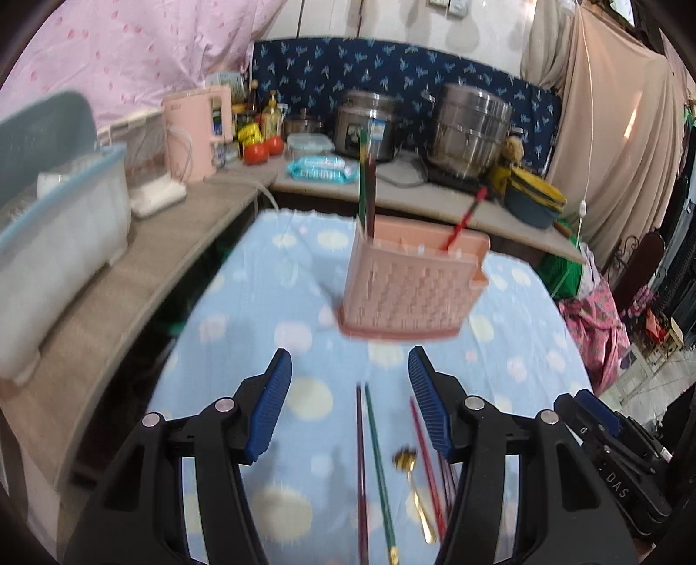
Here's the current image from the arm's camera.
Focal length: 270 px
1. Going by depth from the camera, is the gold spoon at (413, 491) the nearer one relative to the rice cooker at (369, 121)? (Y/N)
Y
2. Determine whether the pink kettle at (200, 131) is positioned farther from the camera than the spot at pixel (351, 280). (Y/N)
Y
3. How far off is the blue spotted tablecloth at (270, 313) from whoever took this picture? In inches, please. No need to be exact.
approximately 14 inches
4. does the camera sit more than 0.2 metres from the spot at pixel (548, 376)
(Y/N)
Y
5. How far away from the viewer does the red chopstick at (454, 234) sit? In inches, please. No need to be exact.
approximately 13 inches
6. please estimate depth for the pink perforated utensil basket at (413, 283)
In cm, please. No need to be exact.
approximately 30 centimetres
